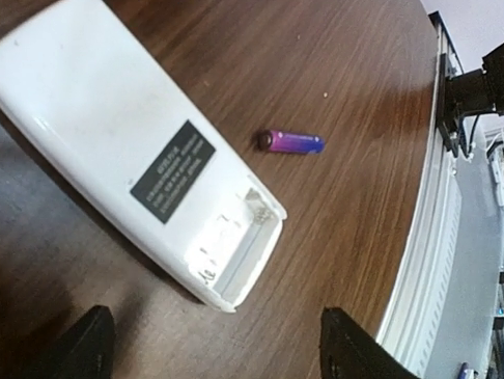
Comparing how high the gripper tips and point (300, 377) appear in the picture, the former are higher.
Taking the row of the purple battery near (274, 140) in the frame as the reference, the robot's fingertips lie below it.
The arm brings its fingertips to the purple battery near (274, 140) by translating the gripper 2.8 centimeters to the right, 1.9 centimeters up and 9.4 centimeters forward.
